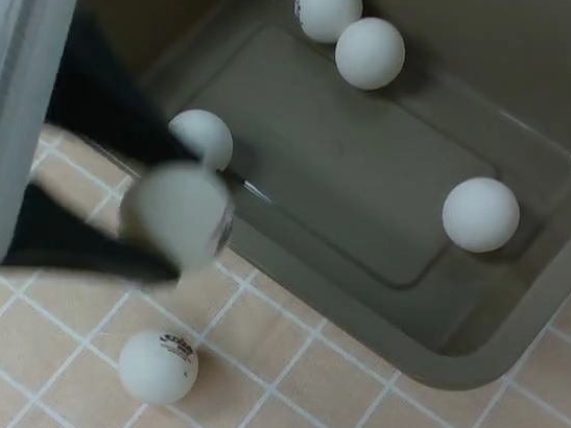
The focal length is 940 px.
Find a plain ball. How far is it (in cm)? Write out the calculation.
Pixel: (370, 50)
Endpoints: (354, 86), (386, 22)
Span in the image = sqrt((386 - 354)^2 + (86 - 22)^2) = 72 px
Actual span: about 3.9 cm
Distance = focal length * actual span / span in the image = 940 * 3.9 / 72 = 50.9 cm
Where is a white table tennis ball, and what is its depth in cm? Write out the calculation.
Pixel: (480, 212)
Endpoints: (443, 215), (519, 215)
Span in the image = 519 - 443 = 76 px
Actual span: about 4.0 cm
Distance = focal length * actual span / span in the image = 940 * 4.0 / 76 = 49.5 cm
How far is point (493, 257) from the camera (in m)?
0.53
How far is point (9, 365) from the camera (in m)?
0.50
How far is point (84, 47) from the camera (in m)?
0.29
